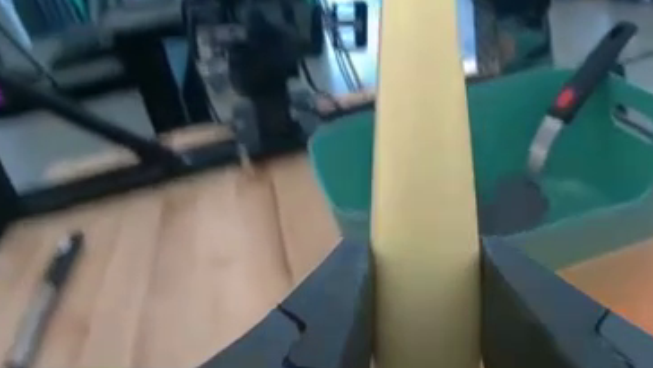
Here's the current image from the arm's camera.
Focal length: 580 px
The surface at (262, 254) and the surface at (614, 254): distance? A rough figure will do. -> approx. 0.32 m
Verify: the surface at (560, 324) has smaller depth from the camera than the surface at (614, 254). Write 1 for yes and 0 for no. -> 1
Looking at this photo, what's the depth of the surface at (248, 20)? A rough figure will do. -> approx. 0.57 m
